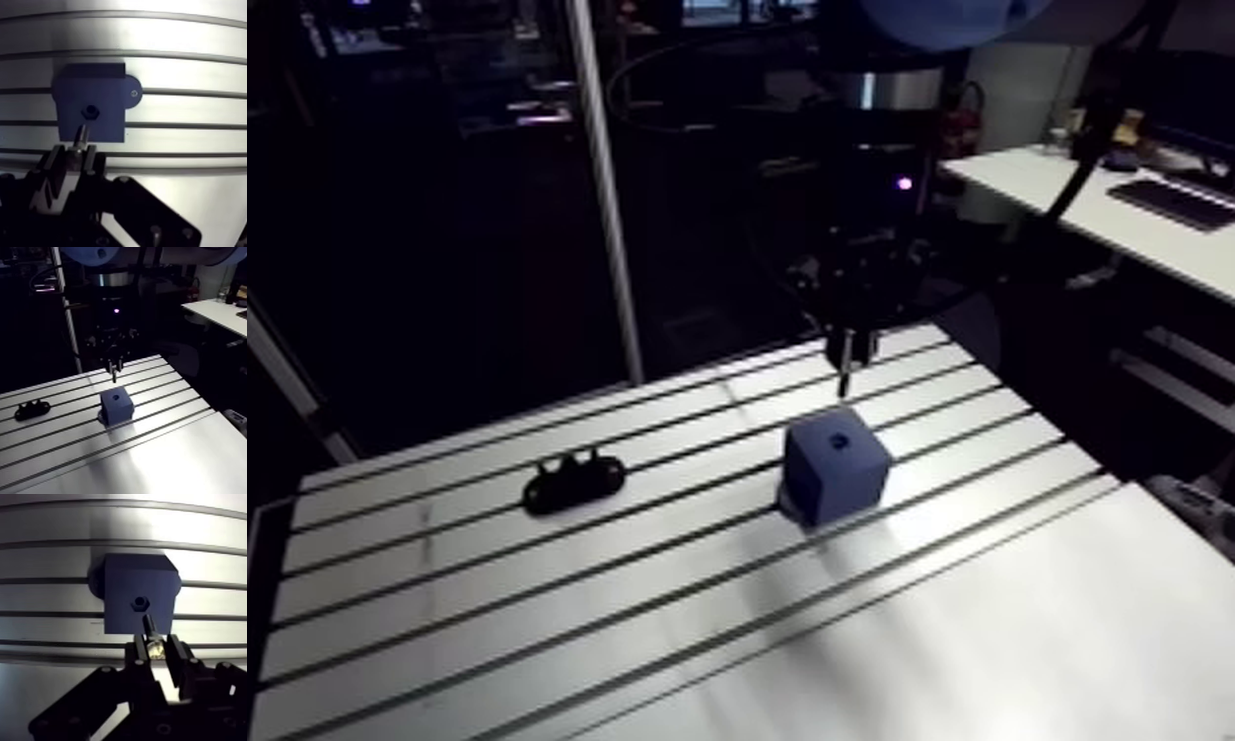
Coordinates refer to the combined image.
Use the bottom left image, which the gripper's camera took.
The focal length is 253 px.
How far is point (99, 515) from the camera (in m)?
0.283
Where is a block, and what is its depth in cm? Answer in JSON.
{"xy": [139, 592], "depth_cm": 25.4}
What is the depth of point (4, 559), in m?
0.308
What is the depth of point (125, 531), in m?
0.292
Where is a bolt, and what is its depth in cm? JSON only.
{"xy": [149, 627], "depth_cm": 19.2}
